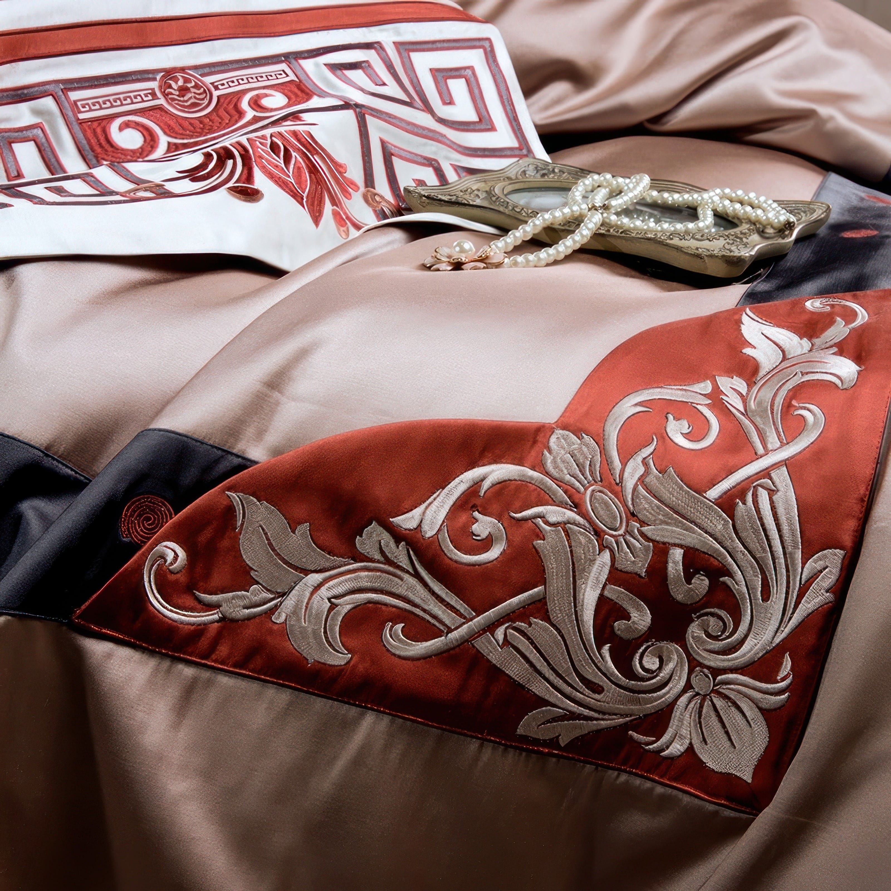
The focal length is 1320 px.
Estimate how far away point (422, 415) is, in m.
0.694
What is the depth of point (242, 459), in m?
0.706
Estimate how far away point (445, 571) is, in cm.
67.6
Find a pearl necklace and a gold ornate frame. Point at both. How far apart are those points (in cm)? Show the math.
Pearl necklace: at (609, 210), depth ≈ 88.4 cm
Gold ornate frame: at (614, 236), depth ≈ 86.3 cm
Offset across the image ≈ 2.1 cm
Depth offset = 88.4 - 86.3 = 2.1 cm
Straight-line distance = √(offset across the image² + depth offset²) = √(2.1² + 2.1²) = 3.0 cm
